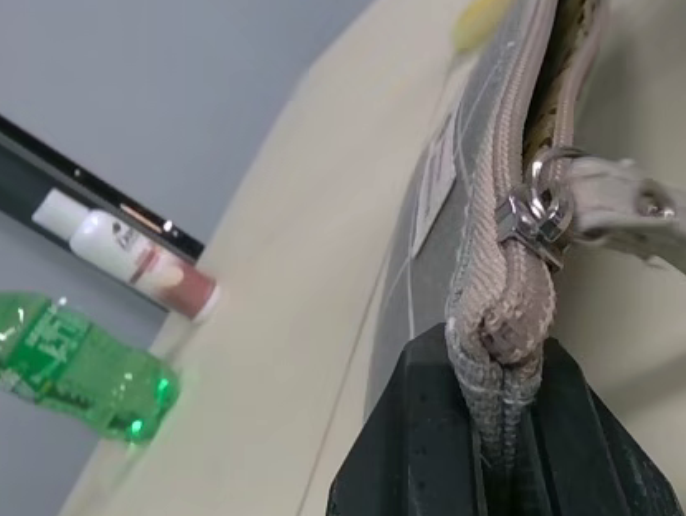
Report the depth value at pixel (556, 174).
7.8 cm

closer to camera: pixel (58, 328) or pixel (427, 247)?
Pixel (427, 247)

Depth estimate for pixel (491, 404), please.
6.9 cm

